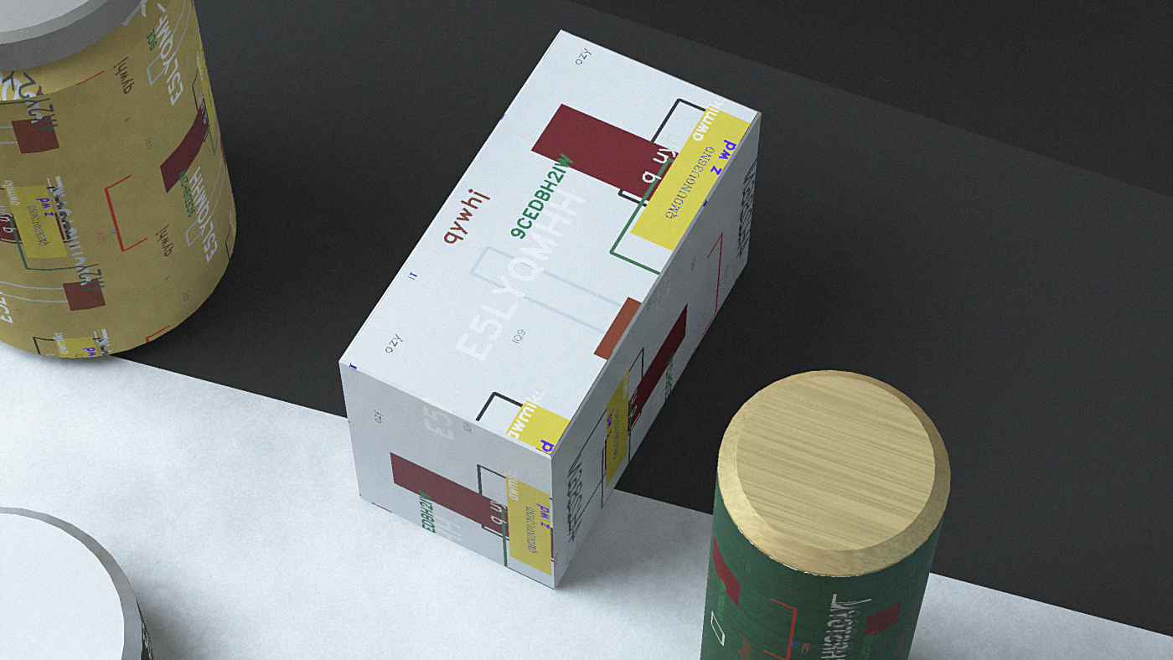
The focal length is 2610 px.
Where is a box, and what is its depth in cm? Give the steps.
Location: (551, 306)
Endpoints: (417, 524), (679, 79)
Apparent size = √((679 − 417)² + (524 − 79)²) = 516 px
Physical size ≈ 14.3 cm
Depth = focal length × physical size / apparent size = 2610 × 14.3 / 516 = 72.3 cm
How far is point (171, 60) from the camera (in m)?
0.679
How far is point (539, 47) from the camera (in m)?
0.823
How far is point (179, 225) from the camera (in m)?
0.728
